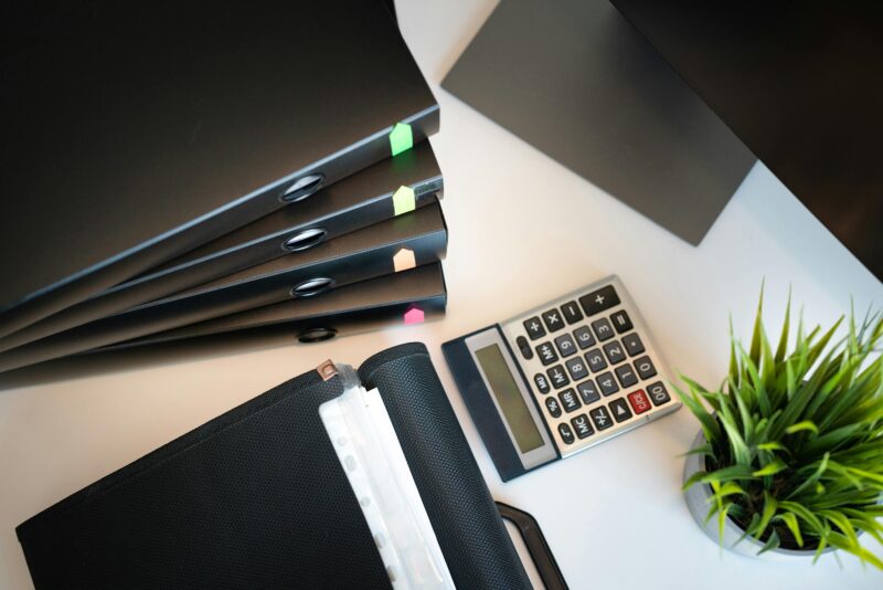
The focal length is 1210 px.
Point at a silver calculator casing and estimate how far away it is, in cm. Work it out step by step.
Location: (538, 366)
Opposite edges: (533, 308), (644, 423)
Apparent size = sqrt((644 - 533)^2 + (423 - 308)^2) = 160 px
True size ≈ 11.2 cm
Depth = focal length * true size / apparent size = 1210 * 11.2 / 160 = 84.7 cm
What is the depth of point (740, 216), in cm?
90.2
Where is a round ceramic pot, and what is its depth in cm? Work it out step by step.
Location: (730, 527)
Opposite edges: (683, 475), (783, 560)
Apparent size = sqrt((783 - 683)^2 + (560 - 475)^2) = 131 px
True size ≈ 8.7 cm
Depth = focal length * true size / apparent size = 1210 * 8.7 / 131 = 80.4 cm
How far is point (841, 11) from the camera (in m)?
0.745
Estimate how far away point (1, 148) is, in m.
0.766
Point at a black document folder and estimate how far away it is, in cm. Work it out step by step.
Location: (327, 312)
Opposite edges: (98, 351), (446, 292)
Apparent size = sqrt((446 - 98)^2 + (351 - 292)^2) = 353 px
True size ≈ 24.4 cm
Depth = focal length * true size / apparent size = 1210 * 24.4 / 353 = 83.6 cm
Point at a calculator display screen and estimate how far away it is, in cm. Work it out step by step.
Location: (509, 398)
Opposite edges: (486, 347), (533, 449)
Apparent size = sqrt((533 - 486)^2 + (449 - 347)^2) = 112 px
True size ≈ 7.9 cm
Depth = focal length * true size / apparent size = 1210 * 7.9 / 112 = 85.3 cm
